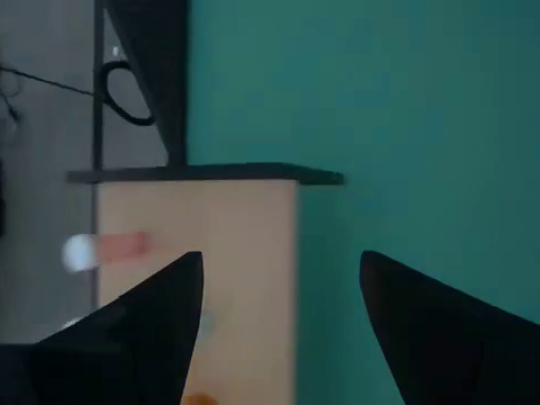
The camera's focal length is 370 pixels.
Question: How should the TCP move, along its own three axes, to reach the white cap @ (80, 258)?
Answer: Left by 0.134 metres / down by 0.070 metres / forward by 0.138 metres

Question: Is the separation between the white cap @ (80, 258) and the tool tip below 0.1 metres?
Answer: Nope

